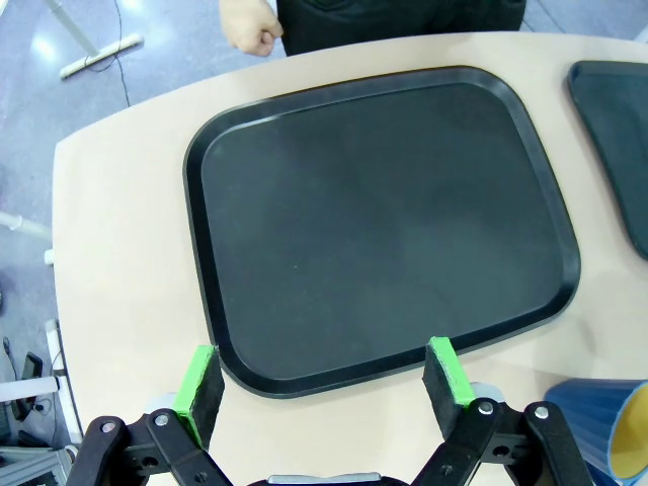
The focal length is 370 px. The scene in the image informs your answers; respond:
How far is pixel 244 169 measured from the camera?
1.081 feet

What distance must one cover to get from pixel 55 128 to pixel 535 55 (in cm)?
196.0

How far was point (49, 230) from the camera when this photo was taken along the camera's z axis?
3.345 ft

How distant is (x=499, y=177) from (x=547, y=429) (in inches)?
11.47

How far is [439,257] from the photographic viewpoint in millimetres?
308

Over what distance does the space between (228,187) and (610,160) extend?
0.42 m

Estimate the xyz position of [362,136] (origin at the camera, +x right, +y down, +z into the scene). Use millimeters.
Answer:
(37, -106, 332)

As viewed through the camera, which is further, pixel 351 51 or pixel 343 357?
pixel 351 51

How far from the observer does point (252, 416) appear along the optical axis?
0.29 meters

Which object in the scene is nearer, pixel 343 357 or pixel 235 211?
pixel 343 357

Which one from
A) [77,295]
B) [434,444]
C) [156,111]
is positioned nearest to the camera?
[434,444]

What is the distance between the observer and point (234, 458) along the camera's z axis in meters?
0.28

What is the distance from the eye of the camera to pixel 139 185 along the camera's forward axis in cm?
33.7

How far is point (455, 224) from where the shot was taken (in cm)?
31.3

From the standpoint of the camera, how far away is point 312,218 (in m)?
0.32

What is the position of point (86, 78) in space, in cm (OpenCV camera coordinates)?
(-121.4, -87.7, 145.4)

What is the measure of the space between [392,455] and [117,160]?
0.40m
